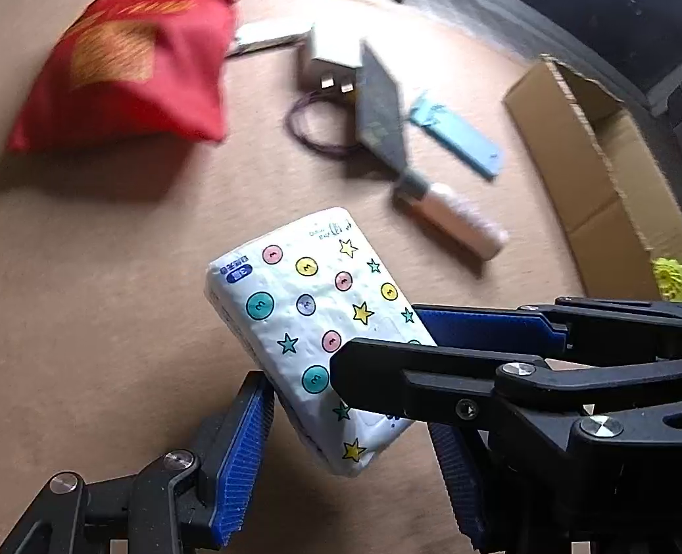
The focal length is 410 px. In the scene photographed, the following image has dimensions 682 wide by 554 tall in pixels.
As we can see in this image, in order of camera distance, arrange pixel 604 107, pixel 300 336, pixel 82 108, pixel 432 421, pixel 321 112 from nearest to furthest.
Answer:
pixel 432 421
pixel 300 336
pixel 82 108
pixel 321 112
pixel 604 107

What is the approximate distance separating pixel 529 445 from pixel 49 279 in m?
0.17

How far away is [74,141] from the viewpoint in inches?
5.56

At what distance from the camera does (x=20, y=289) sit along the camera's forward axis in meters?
0.13

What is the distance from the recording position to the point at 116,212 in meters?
0.16

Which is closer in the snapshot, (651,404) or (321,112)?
(651,404)

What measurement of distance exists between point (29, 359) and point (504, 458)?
0.523ft

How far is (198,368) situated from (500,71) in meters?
0.40

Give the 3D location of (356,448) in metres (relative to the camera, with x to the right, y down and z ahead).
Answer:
(0.004, 0.047, 0.105)

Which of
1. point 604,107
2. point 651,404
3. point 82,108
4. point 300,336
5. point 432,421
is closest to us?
point 651,404

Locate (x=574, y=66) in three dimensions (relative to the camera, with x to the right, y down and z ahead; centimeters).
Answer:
(40.0, -36.2, 54.3)

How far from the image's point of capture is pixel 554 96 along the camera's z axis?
0.28 m

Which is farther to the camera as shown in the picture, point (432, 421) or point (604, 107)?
point (604, 107)

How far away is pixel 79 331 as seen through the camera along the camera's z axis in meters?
0.13

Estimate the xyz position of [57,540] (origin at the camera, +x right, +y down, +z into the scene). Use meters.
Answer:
(-0.050, 0.046, 0.046)

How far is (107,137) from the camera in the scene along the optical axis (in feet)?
0.48

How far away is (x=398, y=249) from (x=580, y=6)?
27.33 inches

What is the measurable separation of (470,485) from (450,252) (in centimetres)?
16.5

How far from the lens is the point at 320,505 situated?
14.3 centimetres

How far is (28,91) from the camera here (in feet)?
0.51

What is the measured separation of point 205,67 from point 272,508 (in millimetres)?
193

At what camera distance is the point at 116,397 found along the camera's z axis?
0.424 feet

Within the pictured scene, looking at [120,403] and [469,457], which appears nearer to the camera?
[469,457]
